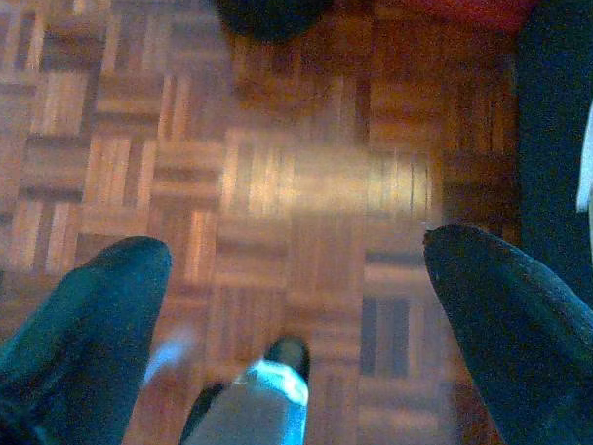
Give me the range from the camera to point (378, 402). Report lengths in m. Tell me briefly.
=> Along the camera's viewing axis, point (378, 402) is 0.64 m out.
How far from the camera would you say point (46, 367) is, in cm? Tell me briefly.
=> Measured from the camera, point (46, 367) is 6 cm away.
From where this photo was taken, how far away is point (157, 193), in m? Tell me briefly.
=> Point (157, 193) is at a depth of 0.71 m.
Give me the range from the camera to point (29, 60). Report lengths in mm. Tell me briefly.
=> In camera coordinates, point (29, 60) has a depth of 764 mm.
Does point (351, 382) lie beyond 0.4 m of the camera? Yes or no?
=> yes
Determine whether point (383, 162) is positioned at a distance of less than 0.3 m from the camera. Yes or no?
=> no
